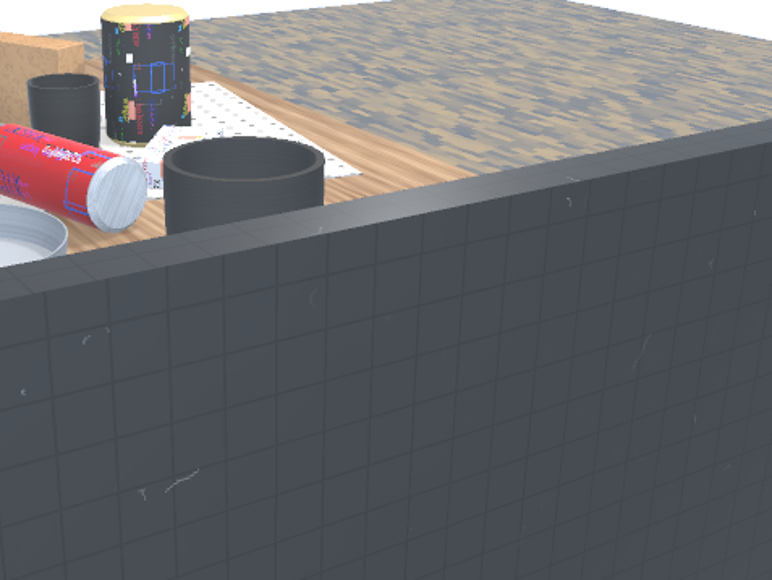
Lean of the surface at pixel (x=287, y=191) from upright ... 0 deg
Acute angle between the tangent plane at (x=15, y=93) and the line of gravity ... 0 deg
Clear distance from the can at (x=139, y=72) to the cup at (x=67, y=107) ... 7 mm
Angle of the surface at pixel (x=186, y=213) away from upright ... 1 deg
